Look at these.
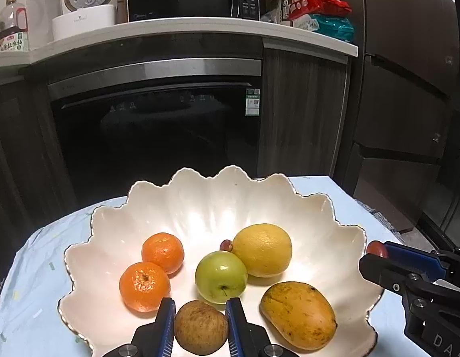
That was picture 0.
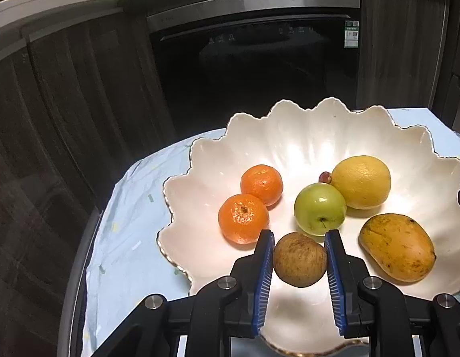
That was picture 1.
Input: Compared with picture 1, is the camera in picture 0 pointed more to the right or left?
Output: right
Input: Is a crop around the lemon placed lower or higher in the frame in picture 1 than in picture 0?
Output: higher
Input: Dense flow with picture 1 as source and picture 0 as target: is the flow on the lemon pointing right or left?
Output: left
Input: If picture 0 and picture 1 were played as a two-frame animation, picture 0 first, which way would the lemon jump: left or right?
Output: right
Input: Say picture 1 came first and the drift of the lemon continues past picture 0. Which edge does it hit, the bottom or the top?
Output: the bottom
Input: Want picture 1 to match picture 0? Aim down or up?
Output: up
